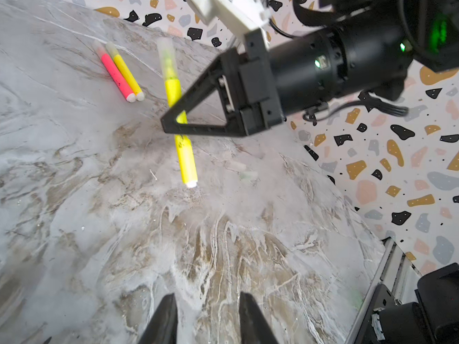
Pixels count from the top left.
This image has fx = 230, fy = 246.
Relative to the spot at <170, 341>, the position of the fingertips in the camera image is higher.
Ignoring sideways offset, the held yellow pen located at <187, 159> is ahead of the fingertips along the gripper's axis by 15.1 cm.
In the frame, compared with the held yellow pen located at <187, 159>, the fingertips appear lower.
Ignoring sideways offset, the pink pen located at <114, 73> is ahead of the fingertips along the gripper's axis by 35.3 cm.
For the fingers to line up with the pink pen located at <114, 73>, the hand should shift 15.3 cm left.
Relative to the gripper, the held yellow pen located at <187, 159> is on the left.
